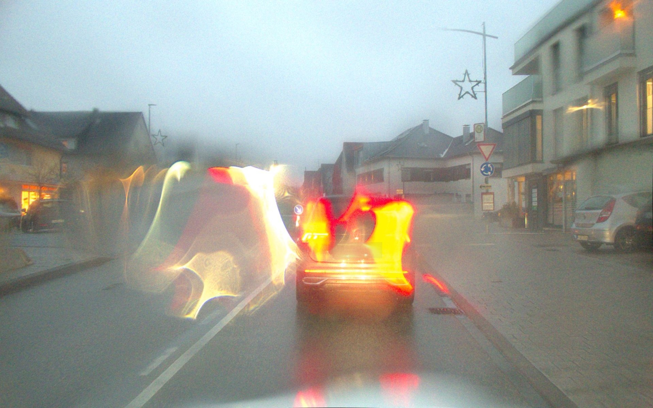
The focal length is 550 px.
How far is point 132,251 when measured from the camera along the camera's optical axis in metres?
16.0

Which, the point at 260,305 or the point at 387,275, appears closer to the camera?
the point at 387,275

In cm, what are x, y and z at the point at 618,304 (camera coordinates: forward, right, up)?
(762, 397, -137)

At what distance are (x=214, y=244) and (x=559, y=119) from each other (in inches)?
724

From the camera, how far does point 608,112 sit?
2285 centimetres

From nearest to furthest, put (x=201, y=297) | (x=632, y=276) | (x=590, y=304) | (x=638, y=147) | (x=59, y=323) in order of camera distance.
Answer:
(x=59, y=323) < (x=590, y=304) < (x=201, y=297) < (x=632, y=276) < (x=638, y=147)

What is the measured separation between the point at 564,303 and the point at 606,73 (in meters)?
16.8

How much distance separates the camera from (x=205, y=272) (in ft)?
38.9

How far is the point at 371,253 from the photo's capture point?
7654 mm

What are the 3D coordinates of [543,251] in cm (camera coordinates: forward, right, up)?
(1499, 579, -132)

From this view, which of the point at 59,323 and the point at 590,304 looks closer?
the point at 59,323

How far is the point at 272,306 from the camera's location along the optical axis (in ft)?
26.3

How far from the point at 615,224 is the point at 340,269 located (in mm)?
8854

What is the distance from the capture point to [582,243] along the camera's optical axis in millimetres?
14190

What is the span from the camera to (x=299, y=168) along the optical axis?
25774mm

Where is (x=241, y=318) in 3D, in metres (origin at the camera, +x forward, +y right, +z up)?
(7.30, -1.19, -1.49)

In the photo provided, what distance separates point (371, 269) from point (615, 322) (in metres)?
3.08

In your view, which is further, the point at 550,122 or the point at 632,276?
the point at 550,122

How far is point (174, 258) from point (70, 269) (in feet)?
11.4

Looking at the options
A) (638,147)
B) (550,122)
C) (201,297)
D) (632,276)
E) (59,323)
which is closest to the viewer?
(59,323)

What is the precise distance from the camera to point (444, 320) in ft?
24.0

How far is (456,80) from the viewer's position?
23.1 m

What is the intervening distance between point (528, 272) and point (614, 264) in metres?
1.90
